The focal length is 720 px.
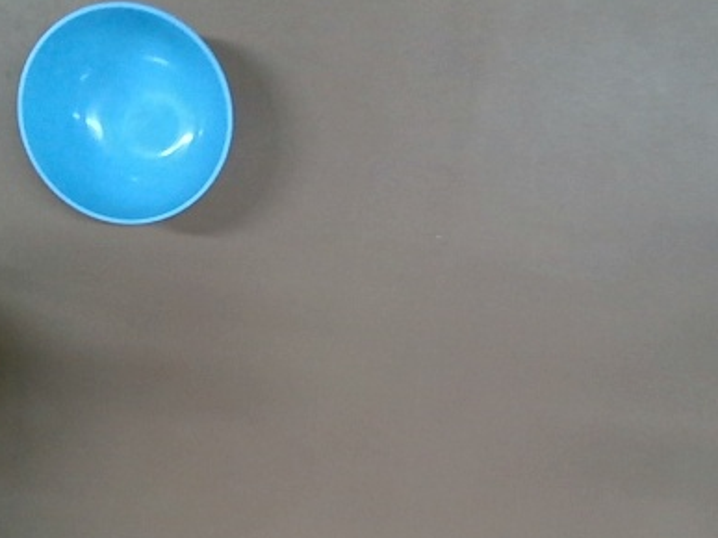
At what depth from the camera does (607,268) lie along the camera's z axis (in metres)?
0.531

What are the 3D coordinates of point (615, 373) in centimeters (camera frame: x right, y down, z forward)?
(19.4, 8.0, 54.5)

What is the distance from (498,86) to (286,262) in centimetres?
19.3

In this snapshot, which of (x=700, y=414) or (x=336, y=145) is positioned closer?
(x=336, y=145)

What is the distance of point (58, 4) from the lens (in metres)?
0.493

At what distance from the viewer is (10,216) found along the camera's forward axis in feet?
1.688

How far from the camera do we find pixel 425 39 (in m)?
0.502

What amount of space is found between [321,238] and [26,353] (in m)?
0.239

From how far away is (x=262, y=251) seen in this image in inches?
20.60

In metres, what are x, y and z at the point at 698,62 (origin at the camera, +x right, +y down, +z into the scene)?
(0.234, -0.142, 0.510)

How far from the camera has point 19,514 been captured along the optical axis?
21.71 inches

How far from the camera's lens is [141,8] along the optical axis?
1.465ft

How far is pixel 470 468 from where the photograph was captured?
21.84 inches

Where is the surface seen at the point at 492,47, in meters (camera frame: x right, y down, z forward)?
(0.091, -0.151, 0.505)

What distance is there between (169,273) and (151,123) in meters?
0.107

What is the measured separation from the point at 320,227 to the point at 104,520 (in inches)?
11.44

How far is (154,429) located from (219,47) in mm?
285

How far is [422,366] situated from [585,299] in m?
0.130

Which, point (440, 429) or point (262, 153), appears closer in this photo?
point (262, 153)

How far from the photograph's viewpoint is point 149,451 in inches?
21.49

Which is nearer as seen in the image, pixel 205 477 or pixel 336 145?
pixel 336 145
